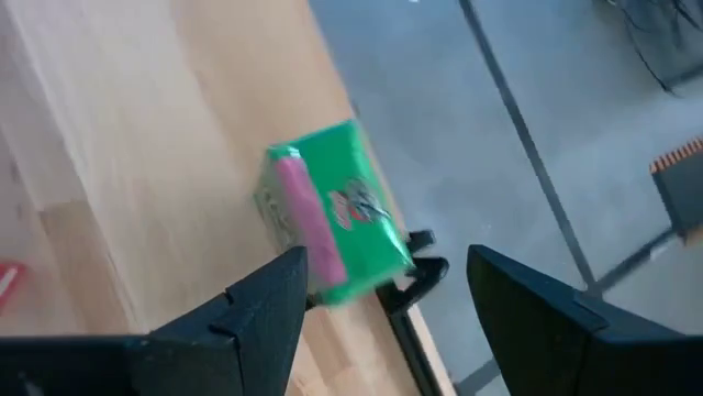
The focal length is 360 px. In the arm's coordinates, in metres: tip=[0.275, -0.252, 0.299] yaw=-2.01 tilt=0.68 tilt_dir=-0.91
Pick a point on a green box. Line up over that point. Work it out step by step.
Green box: at (328, 215)
Spot straight below the gripper: (353, 265)
Error right in the image ≈ -0.011 m
Error up in the image ≈ 0.019 m
Image right, in the arm's axes = (cos(yaw), sin(yaw)) = (cos(-2.01), sin(-2.01)) = (-0.425, -0.905)
Image up, in the arm's axes = (-sin(yaw), cos(yaw)) = (0.905, -0.425)
Move = error right * image right + error up * image up = -0.011 * (-0.425, -0.905) + 0.019 * (0.905, -0.425) = (0.022, 0.002) m
New position = tip + move = (0.275, -0.252) + (0.022, 0.002) = (0.297, -0.250) m
Length of the move = sqrt(0.022^2 + 0.002^2) = 0.022 m
Lined up to begin with (within 0.02 m)? 0.022 >= 0.02, so no
